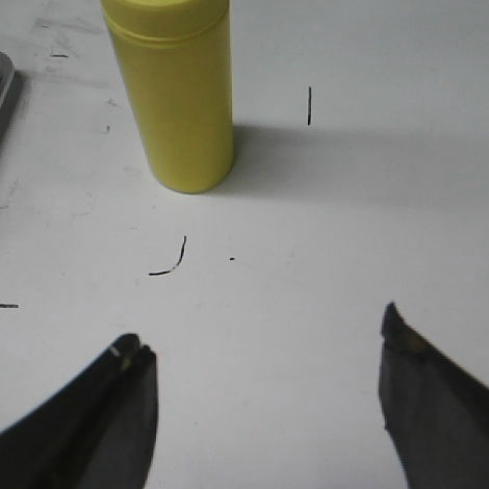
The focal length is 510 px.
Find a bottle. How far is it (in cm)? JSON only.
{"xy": [169, 33], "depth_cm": 23.9}
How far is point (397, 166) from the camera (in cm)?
38.3
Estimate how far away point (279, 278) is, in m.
0.341
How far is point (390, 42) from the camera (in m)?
0.439
